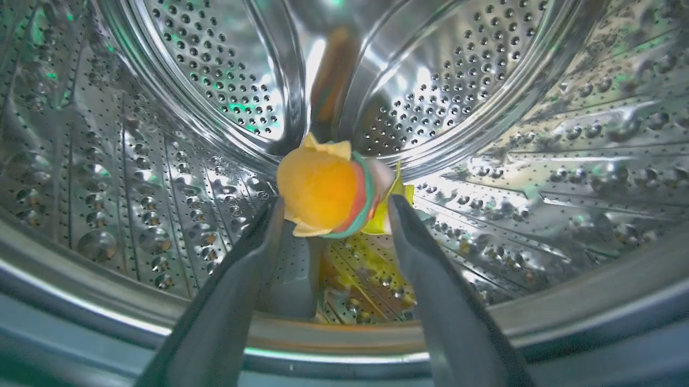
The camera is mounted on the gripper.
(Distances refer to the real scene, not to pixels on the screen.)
est. distance the point at x=47, y=179 to the point at x=61, y=363:
8.8 cm
real distance the point at x=149, y=288 to the point at x=149, y=339:
2.7 cm
the point at x=164, y=314 distance to camera:
14.0 cm
estimated depth of the point at x=149, y=288:
14.7 cm
the point at x=61, y=363 depth:
10.9 cm
spatial distance the point at x=97, y=307 to the point at x=164, y=314:
3.2 cm
range to the point at x=149, y=339:
13.4 cm
depth to the point at x=331, y=352:
13.4 cm
